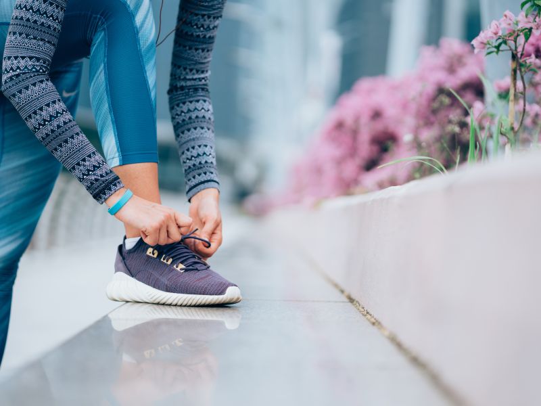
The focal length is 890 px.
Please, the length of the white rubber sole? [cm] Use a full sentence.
Measured end to end, the white rubber sole is approximately 26cm.

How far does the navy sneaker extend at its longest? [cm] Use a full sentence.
In the real world, the longest dimension of the navy sneaker is about 24cm.

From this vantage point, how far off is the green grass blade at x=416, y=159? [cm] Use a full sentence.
The image puts the green grass blade at x=416, y=159 at a depth of 189cm.

